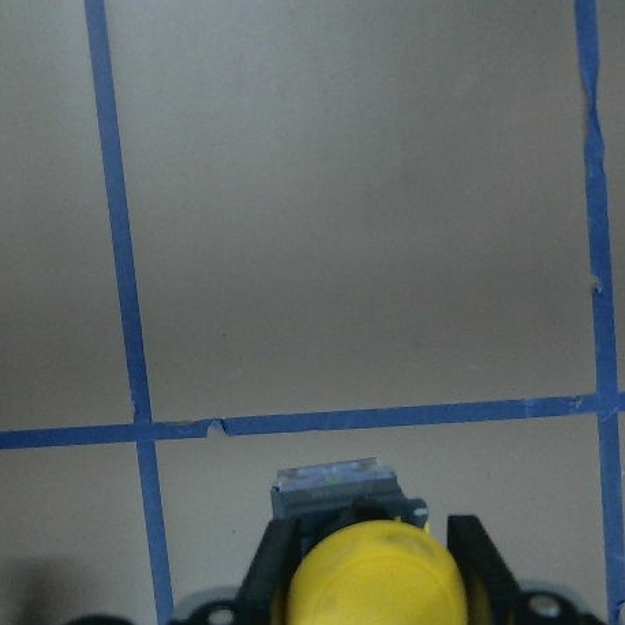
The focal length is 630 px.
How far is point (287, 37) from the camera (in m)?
0.317
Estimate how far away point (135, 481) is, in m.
0.344
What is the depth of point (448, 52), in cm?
31.1
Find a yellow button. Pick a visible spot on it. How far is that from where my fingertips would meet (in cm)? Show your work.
Where the fingertips would meet: at (370, 556), depth ≈ 16.0 cm
Yellow button: at (377, 587), depth ≈ 13.1 cm
Forward = object depth - fingertip depth = 13.1 - 16.0 = -2.9 cm
Right of the fingertips ≈ -0.1 cm
Down from the fingertips ≈ -0.4 cm
Total distance = √(forward² + right² + down²) = √((-2.9)² + (-0.1)² + (-0.4)²) = 2.9 cm
